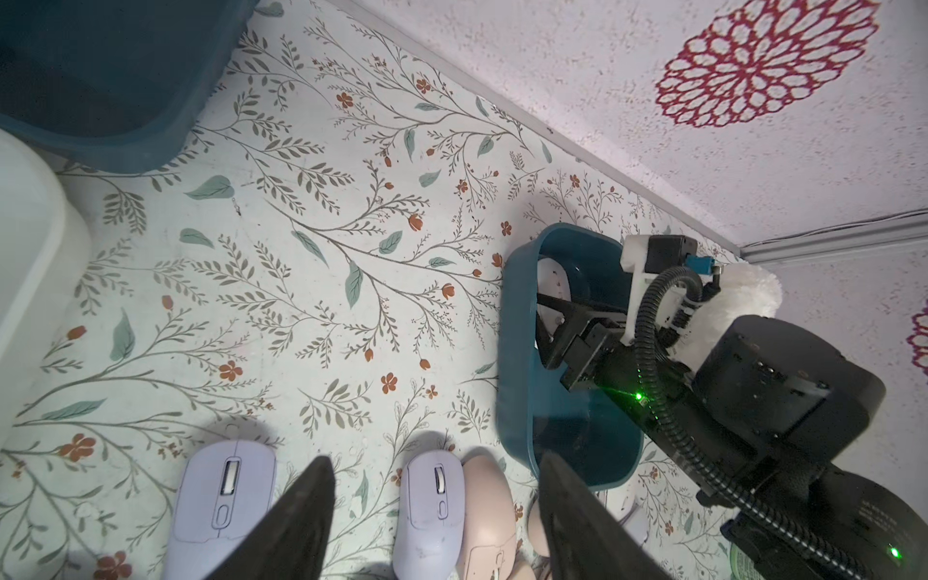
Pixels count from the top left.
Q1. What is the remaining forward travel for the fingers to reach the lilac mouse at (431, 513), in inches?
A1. 3.9 in forward.

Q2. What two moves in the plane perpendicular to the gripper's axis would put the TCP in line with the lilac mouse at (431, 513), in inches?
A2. 0.3 in left; 7.4 in down.

